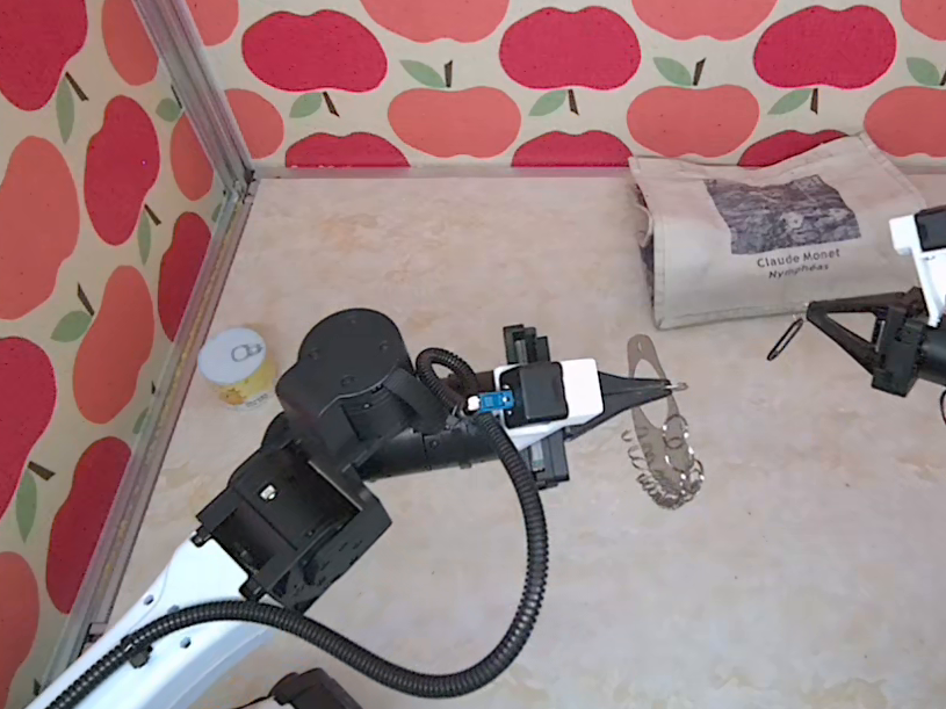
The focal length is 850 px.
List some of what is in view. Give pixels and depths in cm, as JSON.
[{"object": "yellow tin can", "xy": [238, 362], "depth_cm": 97.2}]
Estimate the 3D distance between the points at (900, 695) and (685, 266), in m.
0.503
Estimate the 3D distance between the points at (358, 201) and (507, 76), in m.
0.282
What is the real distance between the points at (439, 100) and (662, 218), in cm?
37.6
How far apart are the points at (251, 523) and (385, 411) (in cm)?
10.1
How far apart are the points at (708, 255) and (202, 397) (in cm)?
62.1
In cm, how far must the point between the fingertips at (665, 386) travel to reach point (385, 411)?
18.3
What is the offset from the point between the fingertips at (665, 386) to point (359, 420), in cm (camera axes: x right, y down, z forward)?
-17.6, 0.5, -8.6
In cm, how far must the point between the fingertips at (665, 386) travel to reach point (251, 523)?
26.0
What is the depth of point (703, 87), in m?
1.180
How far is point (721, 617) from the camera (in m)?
0.841
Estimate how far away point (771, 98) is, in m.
1.185
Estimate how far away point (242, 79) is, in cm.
116.3
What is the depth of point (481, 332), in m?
1.067
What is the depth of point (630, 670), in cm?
81.3
